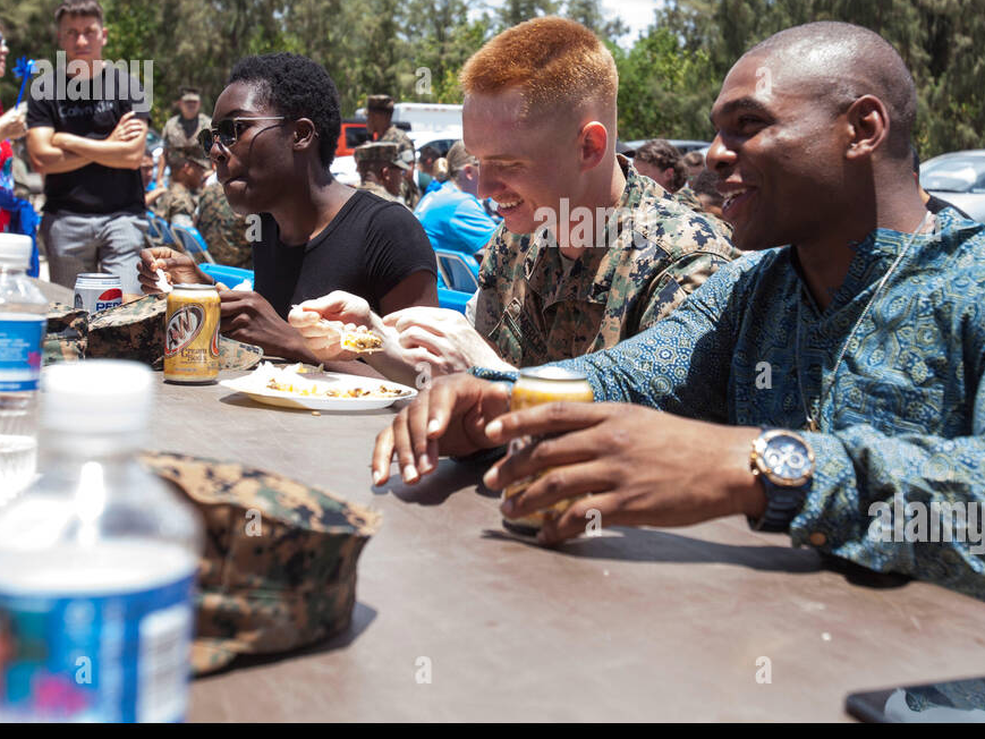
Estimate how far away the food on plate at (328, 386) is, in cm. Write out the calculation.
Endpoints: (266, 383), (405, 393)
Real size ≈ 29.8 cm
Size in the image = √((405 - 266)² + (393 - 383)²) = 139 px
Focal length ≈ 1130 px
Depth = focal length · real size / size in the image = 1130 · 29.8 / 139 = 242.3 cm
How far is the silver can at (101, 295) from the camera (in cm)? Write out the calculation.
Endpoints: (73, 292), (122, 292)
Real size ≈ 13.0 cm
Size in the image = 122 - 73 = 49 px
Depth = focal length · real size / size in the image = 1130 · 13.0 / 49 = 299.8 cm
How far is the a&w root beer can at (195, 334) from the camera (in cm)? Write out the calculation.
Endpoints: (193, 283), (192, 382)
Real size ≈ 22.6 cm
Size in the image = √((193 - 192)² + (382 - 283)²) = 99 px
Depth = focal length · real size / size in the image = 1130 · 22.6 / 99 = 258.0 cm
